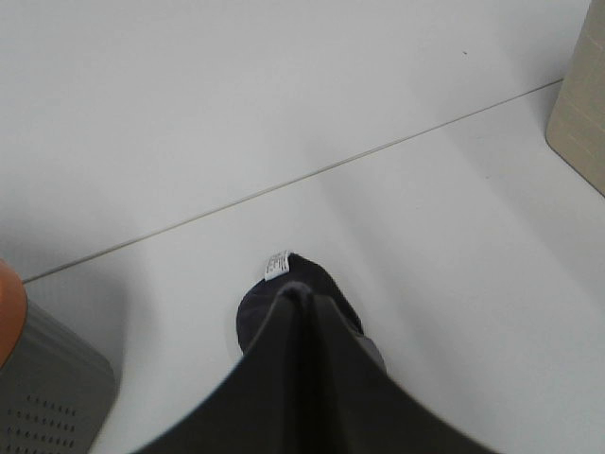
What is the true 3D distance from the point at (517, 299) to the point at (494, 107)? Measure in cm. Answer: 24.2 cm
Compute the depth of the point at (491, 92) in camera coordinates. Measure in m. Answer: 0.571 m
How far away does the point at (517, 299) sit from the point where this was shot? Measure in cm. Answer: 42.9 cm
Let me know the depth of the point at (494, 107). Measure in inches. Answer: 21.9 in
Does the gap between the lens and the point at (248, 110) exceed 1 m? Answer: no
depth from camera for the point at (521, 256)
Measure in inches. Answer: 17.7 in
